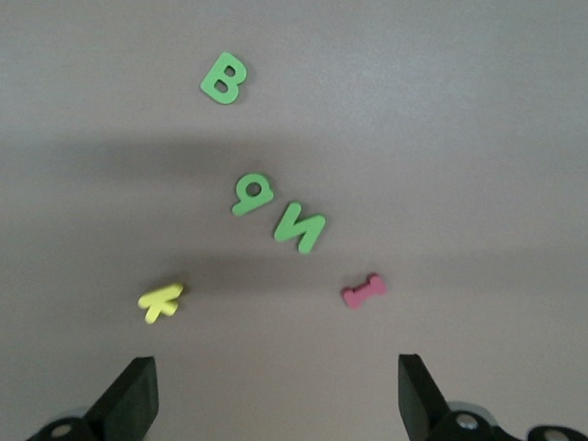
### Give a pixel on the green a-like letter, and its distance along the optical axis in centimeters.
(253, 192), 30.5 centimeters

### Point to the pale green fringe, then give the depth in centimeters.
I don't see any pale green fringe in this image.

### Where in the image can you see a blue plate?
No blue plate in view, so I can't say.

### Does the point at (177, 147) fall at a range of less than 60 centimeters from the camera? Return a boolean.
true

